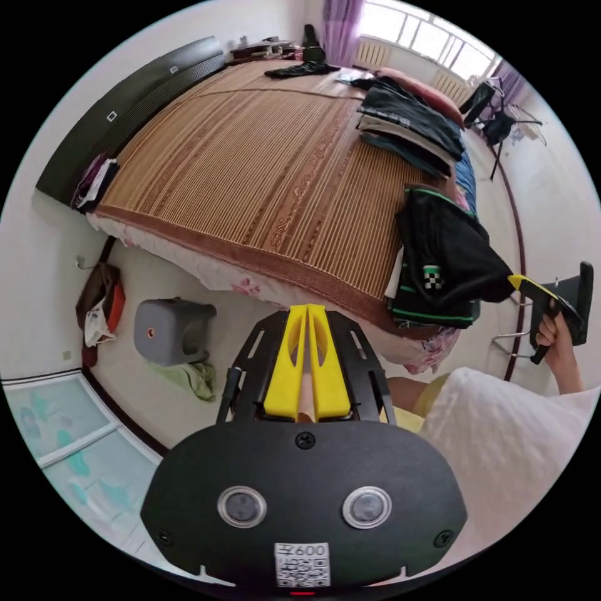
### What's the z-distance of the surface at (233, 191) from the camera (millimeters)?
439

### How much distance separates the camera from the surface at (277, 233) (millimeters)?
394

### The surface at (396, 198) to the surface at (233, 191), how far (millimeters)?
472

